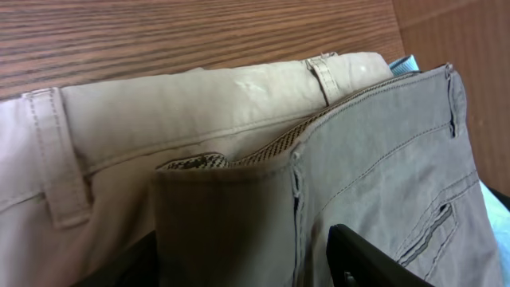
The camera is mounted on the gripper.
If the grey garment at pixel (372, 171) is the target, which direction of camera turn would worsen the aim, right or left? Left
Turning the camera which way, left or right, would succeed in moving the grey garment at pixel (372, 171) toward the centre of the frame? Right
Would the cloth at pixel (89, 135) be cut away before the middle if you cropped the photo bit by bit from its left side? Yes
